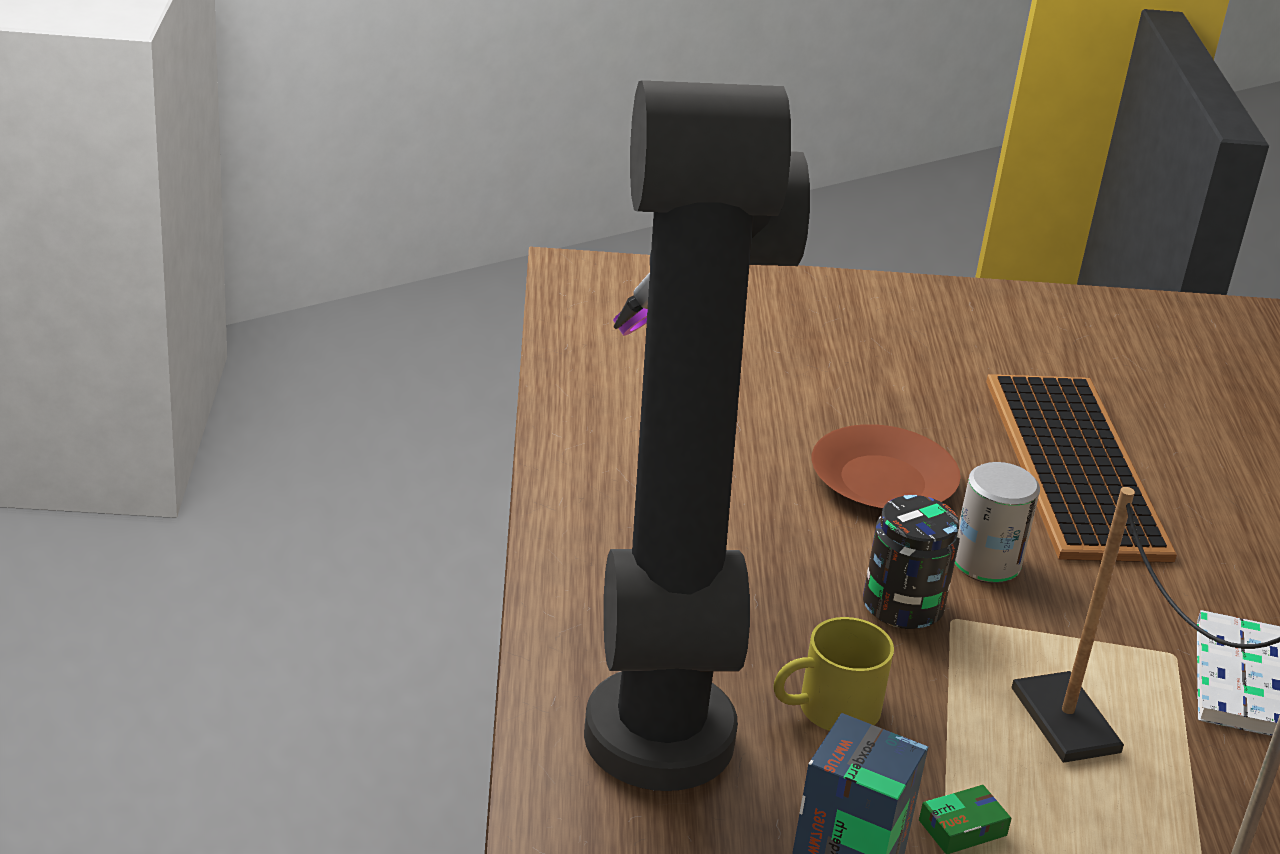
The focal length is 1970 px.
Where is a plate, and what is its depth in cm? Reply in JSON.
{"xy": [884, 464], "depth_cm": 224.1}
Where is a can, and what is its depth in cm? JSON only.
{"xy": [996, 521], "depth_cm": 203.0}
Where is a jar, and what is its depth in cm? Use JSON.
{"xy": [911, 562], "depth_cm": 194.8}
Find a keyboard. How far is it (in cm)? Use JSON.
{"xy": [1076, 466], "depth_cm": 224.8}
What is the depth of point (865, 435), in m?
2.266
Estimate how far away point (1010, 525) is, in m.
2.031
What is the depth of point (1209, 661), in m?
1.970
